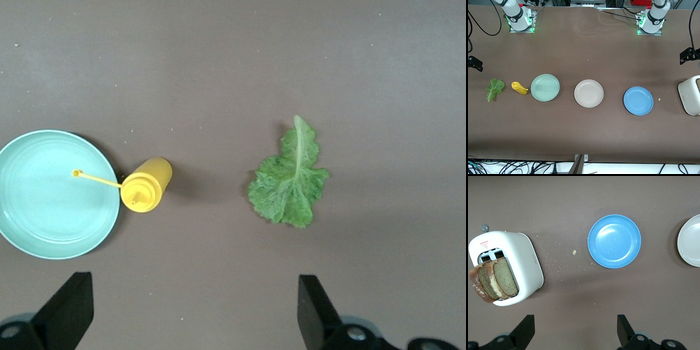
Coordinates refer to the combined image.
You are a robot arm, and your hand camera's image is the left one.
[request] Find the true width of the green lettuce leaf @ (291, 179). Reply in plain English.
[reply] The width across the green lettuce leaf @ (291, 179) works out to 101 mm.
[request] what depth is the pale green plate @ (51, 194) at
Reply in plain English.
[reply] The estimated depth of the pale green plate @ (51, 194) from the camera is 539 mm.
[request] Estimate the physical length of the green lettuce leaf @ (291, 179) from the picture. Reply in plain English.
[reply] The estimate for the length of the green lettuce leaf @ (291, 179) is 152 mm.
